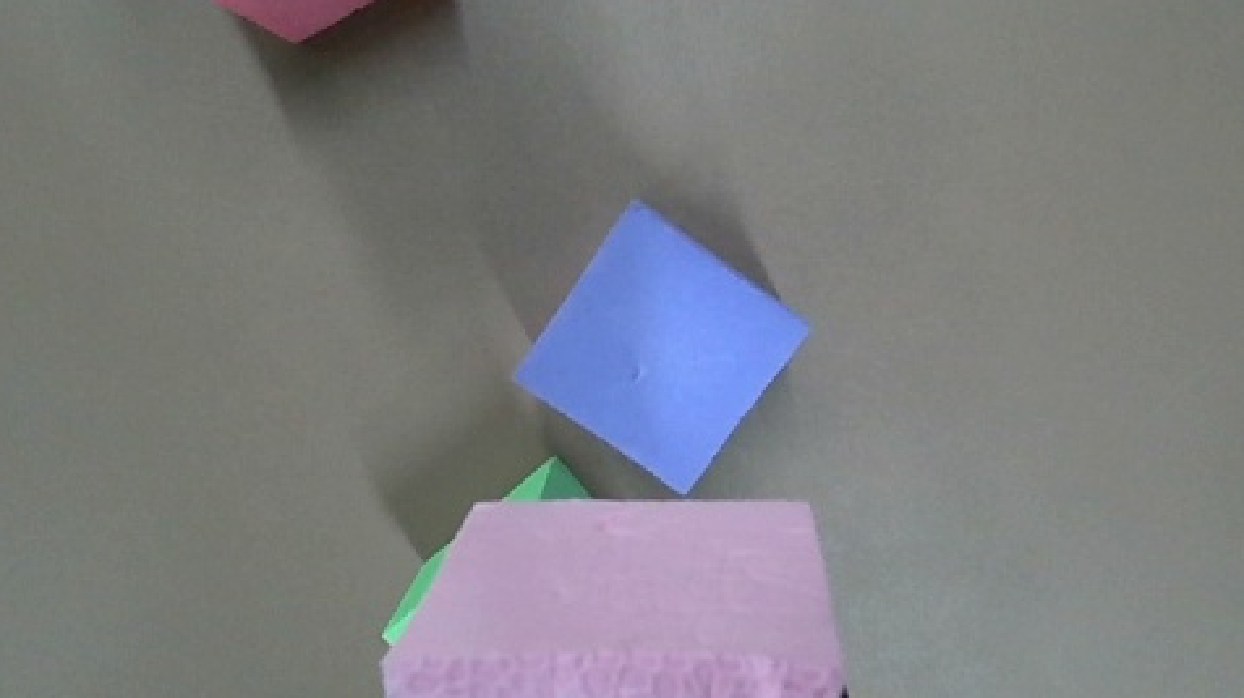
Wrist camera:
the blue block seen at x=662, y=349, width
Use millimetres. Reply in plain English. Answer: The span of the blue block seen at x=662, y=349 from edge to edge is 59 mm.
